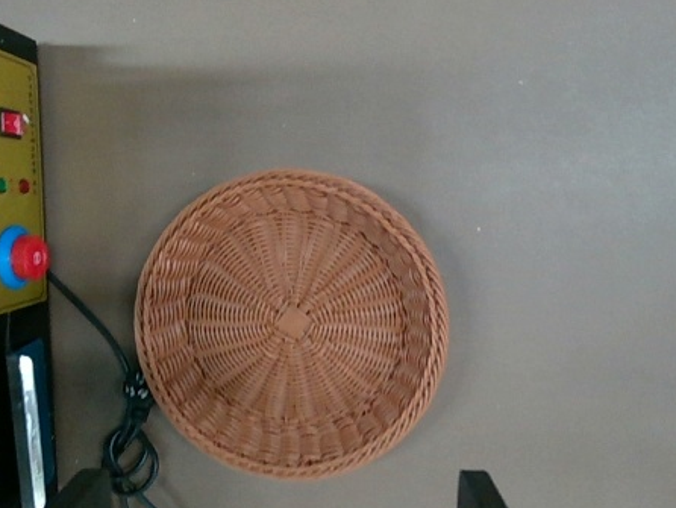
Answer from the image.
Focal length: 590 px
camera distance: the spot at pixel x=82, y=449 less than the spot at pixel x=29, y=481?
nope
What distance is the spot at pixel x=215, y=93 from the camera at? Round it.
About 0.58 meters.
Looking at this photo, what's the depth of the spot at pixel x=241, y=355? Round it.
Depth: 0.59 meters.
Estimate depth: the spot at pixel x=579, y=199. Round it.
Looks like 0.57 meters.
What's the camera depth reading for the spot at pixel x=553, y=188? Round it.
Around 0.57 meters.
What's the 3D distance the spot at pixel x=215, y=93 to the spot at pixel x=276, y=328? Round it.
Roughly 0.24 meters in a straight line.
